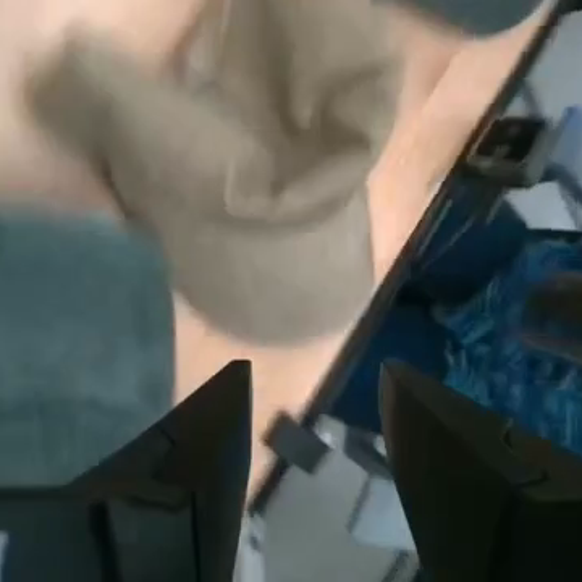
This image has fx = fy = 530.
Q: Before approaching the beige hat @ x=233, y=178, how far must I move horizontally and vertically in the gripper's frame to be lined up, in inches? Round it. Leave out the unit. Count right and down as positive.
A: -1, -1
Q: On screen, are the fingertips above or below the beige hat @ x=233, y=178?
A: below
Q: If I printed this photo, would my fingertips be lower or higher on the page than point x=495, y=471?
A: higher
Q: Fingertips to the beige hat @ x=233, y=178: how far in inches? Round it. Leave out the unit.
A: 6
